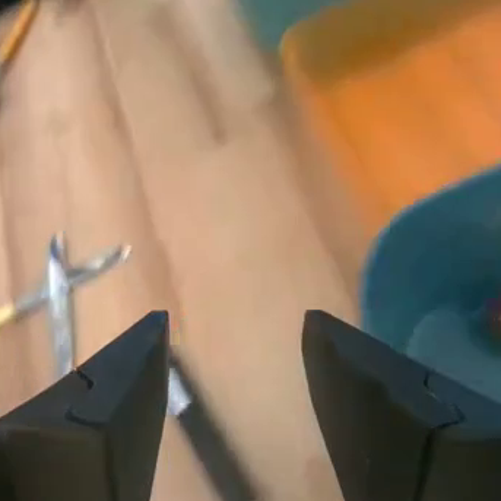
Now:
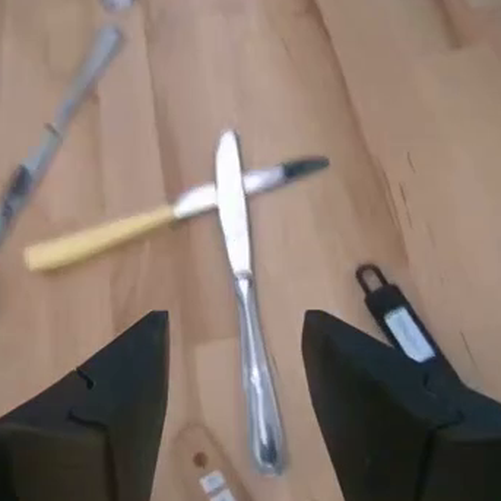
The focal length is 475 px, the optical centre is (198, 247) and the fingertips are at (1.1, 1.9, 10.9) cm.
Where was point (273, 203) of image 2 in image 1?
[89, 292]
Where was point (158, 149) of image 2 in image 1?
[6, 255]
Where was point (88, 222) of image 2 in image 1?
out of view
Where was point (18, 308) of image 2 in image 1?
out of view
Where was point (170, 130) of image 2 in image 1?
[15, 237]
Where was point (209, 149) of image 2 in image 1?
[44, 251]
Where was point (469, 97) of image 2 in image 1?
[229, 186]
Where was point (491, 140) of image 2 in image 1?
[245, 222]
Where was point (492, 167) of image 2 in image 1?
[246, 245]
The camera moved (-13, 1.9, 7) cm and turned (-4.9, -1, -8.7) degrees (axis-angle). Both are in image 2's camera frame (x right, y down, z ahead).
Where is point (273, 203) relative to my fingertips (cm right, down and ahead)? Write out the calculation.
In image 1: (89, 292)
Lens distortion: small
Corrected for the turn = (89, 292) rotated by (4.9, 1, 8.7) degrees = (96, 235)
Disparity in x = 96 − 273 = -177 px
Pixels from centre = 96 − 198 = -102 px
Depth = (focal length × move right − pixels from centre × move ahead) / disparity = (475 × (-13) − (-102) × 7) / (-177) = (-6175 − (-714)) / (-177) = -5461 / (-177) = 30.9 cm
Right of the camera = (x − centre x) × depth / focal length = (273 − 198) × 30.9 / 475 = 4.9 cm
Down from the camera = (y − centre y) × depth / focal length = (203 − 247) × 30.9 / 475 = -2.9 cm
From the fingertips = (right, down, depth) − fingertips = (4.9, -2.9, 30.9) − (1.1, 1.9, 10.9) = (3.8, -4.8, 20.0) cm
Would the fingertips close on that exact spot? no
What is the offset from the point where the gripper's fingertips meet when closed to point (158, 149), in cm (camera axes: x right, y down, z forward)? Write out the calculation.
In image 1: (6, 255)
Lens distortion: small
Corrected for the turn = (6, 255) rotated by (4.9, 1, 8.7) degrees = (19, 186)
Disparity in x = 19 − 158 = -139 px
Pixels from centre = 19 − 198 = -179 px
Depth = (focal length × move right − pixels from centre × move ahead) / disparity = (475 × (-13) − (-179) × 7) / (-139) = (-6175 − (-1253)) / (-139) = -4922 / (-139) = 35.4 cm
Right of the camera = (x − centre x) × depth / focal length = (158 − 198) × 35.4 / 475 = -3.0 cm
Down from the camera = (y − centre y) × depth / focal length = (149 − 247) × 35.4 / 475 = -7.3 cm
From the fingertips = (right, down, depth) − fingertips = (-3.0, -7.3, 35.4) − (1.1, 1.9, 10.9) = (-4.1, -9.2, 24.5) cm
Would the fingertips close on that exact spot? no
